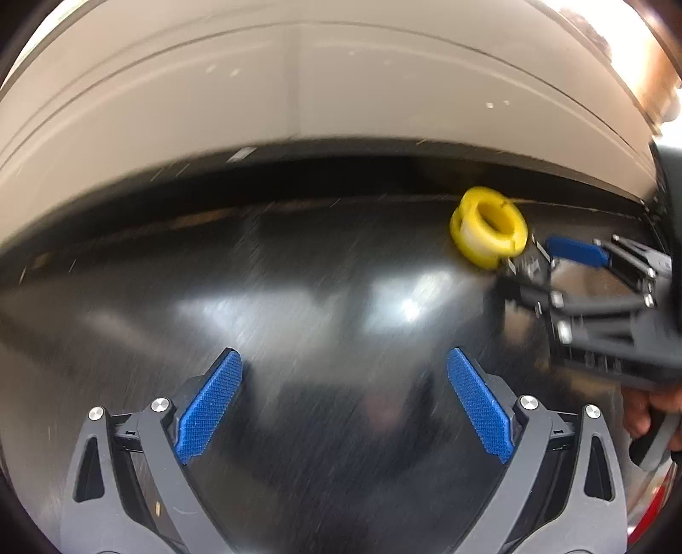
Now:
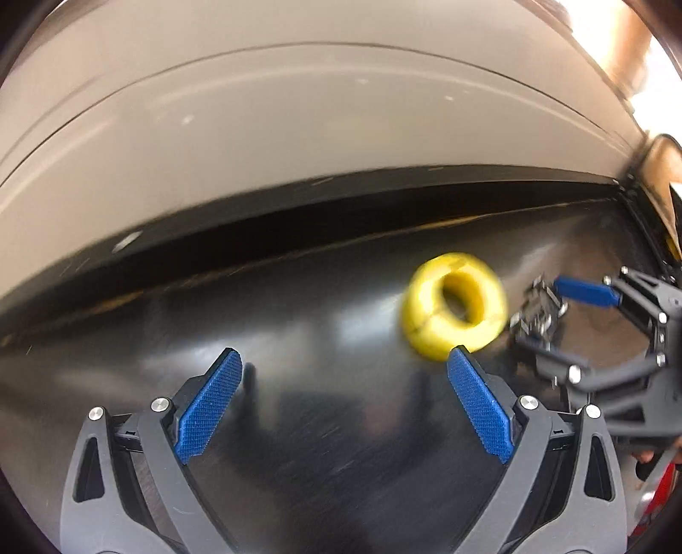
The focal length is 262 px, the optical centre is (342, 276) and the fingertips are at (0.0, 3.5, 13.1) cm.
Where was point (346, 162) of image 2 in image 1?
[440, 133]
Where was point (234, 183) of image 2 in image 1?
[352, 128]
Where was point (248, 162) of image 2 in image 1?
[369, 113]
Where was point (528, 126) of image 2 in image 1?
[571, 134]
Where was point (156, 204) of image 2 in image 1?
[275, 129]
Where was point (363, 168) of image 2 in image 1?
[449, 140]
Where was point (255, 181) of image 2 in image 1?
[368, 130]
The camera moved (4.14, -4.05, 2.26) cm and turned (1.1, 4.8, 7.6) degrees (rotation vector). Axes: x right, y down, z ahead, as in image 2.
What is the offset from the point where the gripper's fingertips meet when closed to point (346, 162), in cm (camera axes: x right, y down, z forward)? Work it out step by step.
Same point in image 1: (440, 133)
Lens distortion: too large to triangulate
Estimated depth: about 14.2 cm
Right of the camera: about 0.3 cm
Down from the camera: about -6.7 cm
Offset = (right, down, depth) - fingertips = (0.3, -6.7, 14.2) - (0.0, 3.5, 13.1) = (0.3, -10.2, 1.1) cm
Between the fingers? no
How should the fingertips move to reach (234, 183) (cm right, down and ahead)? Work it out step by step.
Same point in image 1: (352, 128)
Lens distortion: too large to triangulate
Estimated depth: about 12.7 cm
Right of the camera: about -5.8 cm
Down from the camera: about -5.1 cm
Offset = (right, down, depth) - fingertips = (-5.8, -5.1, 12.7) - (0.0, 3.5, 13.1) = (-5.8, -8.6, -0.4) cm
Between the fingers? no
